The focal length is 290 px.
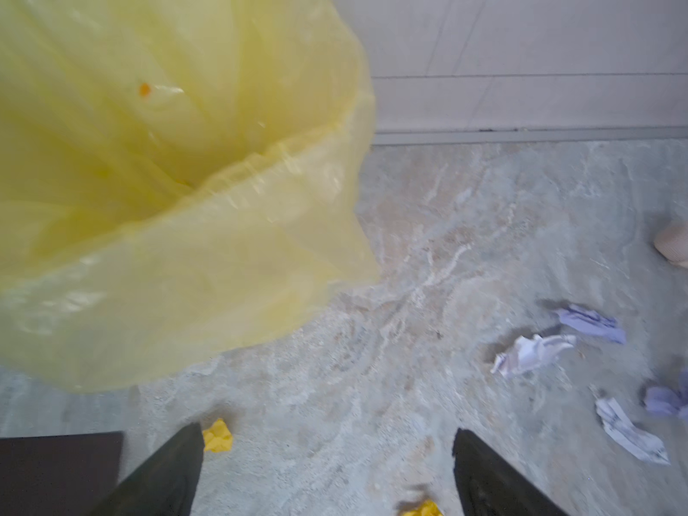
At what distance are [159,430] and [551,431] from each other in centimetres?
44.8

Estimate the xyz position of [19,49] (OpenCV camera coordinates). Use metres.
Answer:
(-0.204, -0.123, 0.176)

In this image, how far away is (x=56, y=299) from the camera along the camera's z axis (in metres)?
0.10

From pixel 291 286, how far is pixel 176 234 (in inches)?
3.24

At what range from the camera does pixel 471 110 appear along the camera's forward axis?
469 millimetres

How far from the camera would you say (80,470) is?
28.0cm

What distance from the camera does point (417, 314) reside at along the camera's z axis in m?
0.37

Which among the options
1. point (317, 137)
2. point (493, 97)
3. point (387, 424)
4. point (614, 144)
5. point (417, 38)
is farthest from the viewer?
point (614, 144)

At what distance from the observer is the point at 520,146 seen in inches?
18.64

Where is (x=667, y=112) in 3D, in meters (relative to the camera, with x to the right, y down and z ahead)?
(0.509, -0.213, 0.505)

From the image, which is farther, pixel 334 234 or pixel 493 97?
pixel 493 97

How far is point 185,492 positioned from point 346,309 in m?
0.29

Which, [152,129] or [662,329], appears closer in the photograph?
[152,129]

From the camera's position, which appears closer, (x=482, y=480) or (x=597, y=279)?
(x=482, y=480)

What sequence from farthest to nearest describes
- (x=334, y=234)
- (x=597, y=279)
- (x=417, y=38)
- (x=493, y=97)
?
(x=493, y=97)
(x=597, y=279)
(x=417, y=38)
(x=334, y=234)

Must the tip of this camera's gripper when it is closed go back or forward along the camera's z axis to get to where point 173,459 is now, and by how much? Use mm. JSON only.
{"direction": "back", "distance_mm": 24}

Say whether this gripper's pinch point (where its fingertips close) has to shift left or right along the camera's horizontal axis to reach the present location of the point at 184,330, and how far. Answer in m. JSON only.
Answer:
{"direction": "left", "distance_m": 0.082}

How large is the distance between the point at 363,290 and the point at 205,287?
10.17 inches

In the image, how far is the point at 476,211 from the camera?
1.403 ft

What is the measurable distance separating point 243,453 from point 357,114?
33.3 centimetres

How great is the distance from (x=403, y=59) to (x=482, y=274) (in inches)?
11.03

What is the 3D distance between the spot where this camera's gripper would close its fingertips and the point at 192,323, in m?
0.10

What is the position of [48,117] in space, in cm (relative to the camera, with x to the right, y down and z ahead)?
(-21.6, -9.7, 20.4)

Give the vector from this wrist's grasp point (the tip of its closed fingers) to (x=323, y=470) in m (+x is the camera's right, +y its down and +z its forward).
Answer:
(-0.016, 0.161, 0.211)

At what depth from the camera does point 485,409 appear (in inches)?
13.28

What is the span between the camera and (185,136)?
0.28m

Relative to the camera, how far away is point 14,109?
7.17 inches
